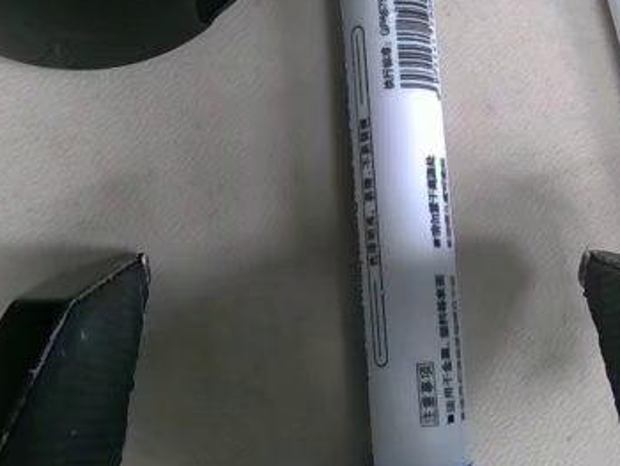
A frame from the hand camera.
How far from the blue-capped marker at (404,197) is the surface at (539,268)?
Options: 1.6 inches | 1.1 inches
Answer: 1.1 inches
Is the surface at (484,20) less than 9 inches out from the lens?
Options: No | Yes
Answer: Yes
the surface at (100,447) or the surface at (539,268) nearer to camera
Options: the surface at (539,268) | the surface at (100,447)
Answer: the surface at (100,447)
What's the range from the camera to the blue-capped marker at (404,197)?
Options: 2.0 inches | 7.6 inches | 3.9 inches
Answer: 3.9 inches
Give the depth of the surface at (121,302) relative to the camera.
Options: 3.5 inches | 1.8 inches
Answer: 3.5 inches
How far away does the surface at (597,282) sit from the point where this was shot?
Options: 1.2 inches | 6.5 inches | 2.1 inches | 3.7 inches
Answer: 3.7 inches
